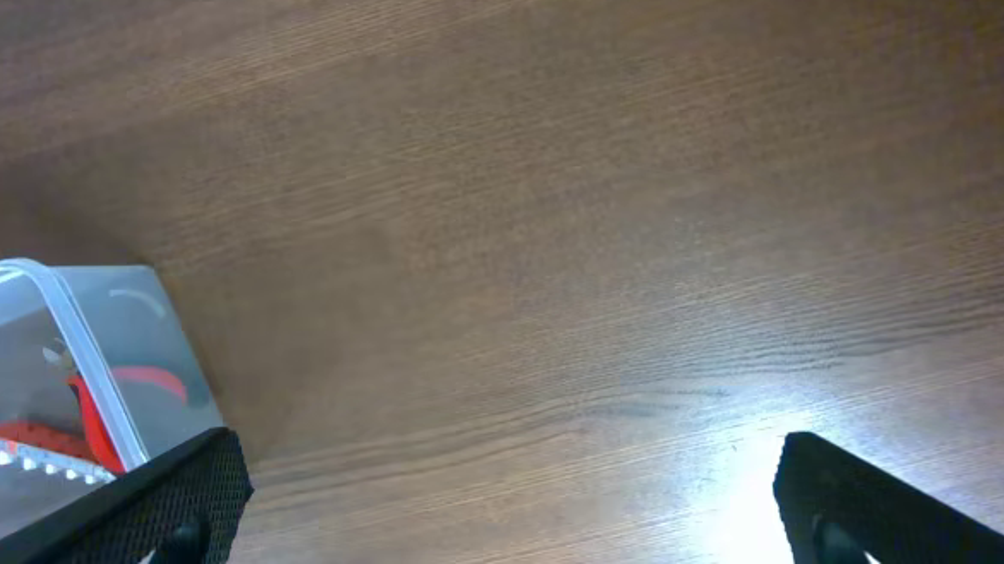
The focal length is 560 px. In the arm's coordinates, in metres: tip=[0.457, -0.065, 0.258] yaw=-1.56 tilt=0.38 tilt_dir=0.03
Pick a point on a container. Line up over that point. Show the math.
Container: pixel (143, 383)
Going straight down, the gripper lands at: (510, 286)
Error right in the image ≈ -0.205 m
Error up in the image ≈ -0.049 m
Image right, in the arm's axes = (cos(yaw), sin(yaw)) = (cos(-1.56), sin(-1.56)) = (0.011, -1.000)
Image up, in the arm's axes = (-sin(yaw), cos(yaw)) = (1.000, 0.011)
Move = error right × image right + error up × image up = -0.205 × (0.011, -1.000) + (-0.049) × (1.000, 0.011) = (-0.051, 0.204) m
Target = tip + move = (0.457, -0.065) + (-0.051, 0.204) = (0.406, 0.139) m
Distance to move = √((-0.051)² + 0.204²) = 0.210 m
Lined up to begin with (within 0.02 m)? 0.210 ≥ 0.02, so no
